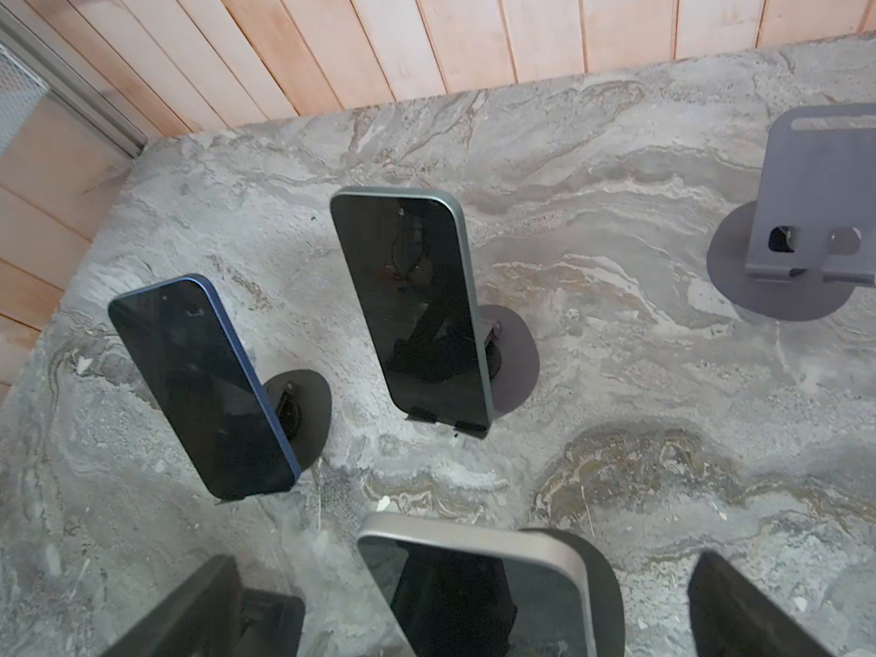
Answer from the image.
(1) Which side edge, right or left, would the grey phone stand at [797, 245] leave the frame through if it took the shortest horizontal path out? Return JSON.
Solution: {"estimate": "right"}
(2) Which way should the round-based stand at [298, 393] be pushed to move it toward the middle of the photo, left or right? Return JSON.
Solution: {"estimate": "right"}
